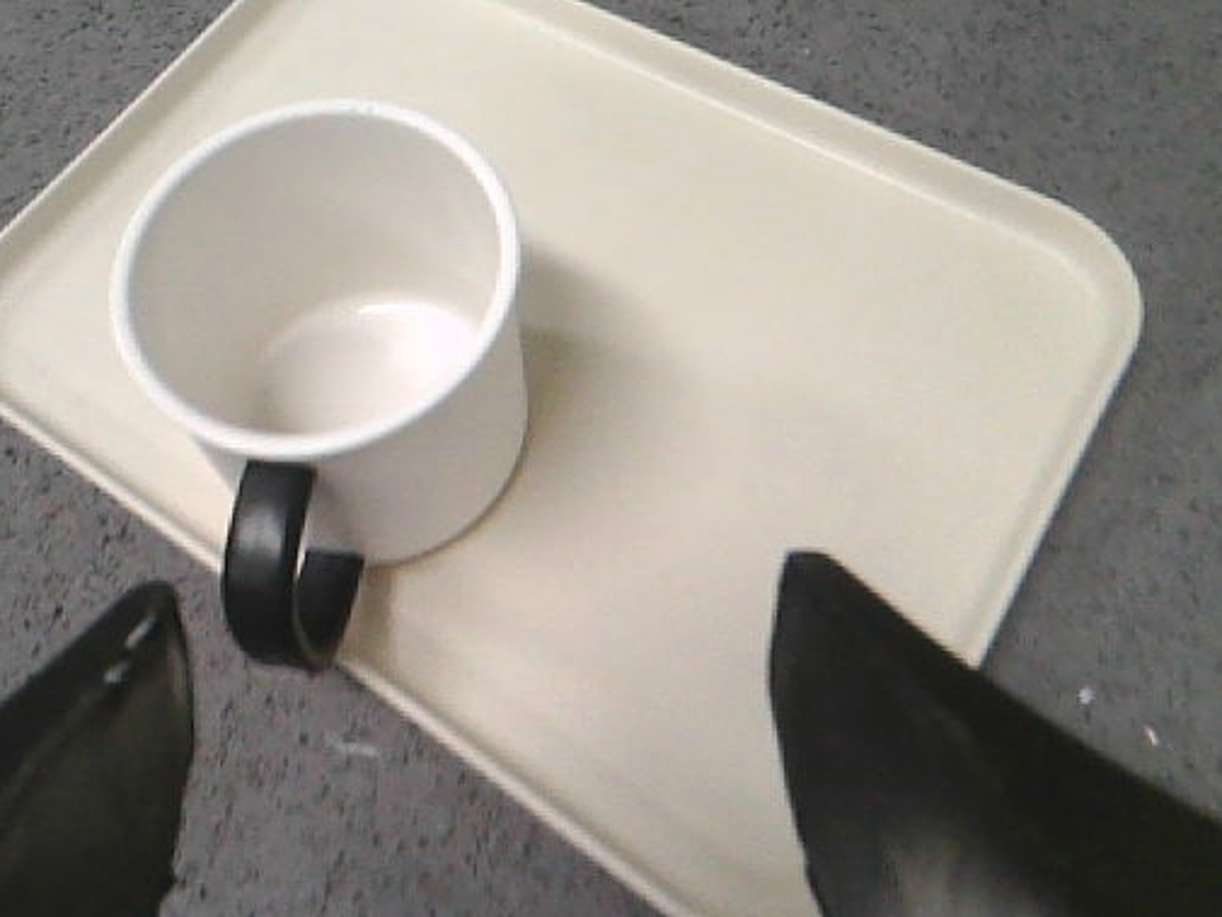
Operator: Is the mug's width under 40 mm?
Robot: No
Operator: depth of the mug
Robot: ~343 mm
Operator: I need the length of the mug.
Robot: ~117 mm
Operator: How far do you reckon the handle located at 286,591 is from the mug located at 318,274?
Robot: ~115 mm
